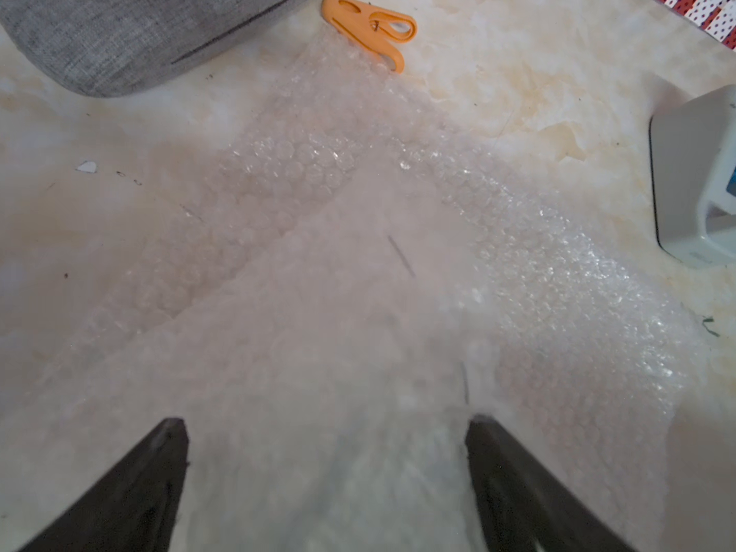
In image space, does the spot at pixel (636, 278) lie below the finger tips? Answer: No
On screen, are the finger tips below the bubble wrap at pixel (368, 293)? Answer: Yes
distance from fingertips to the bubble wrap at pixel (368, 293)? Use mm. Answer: About 86 millimeters
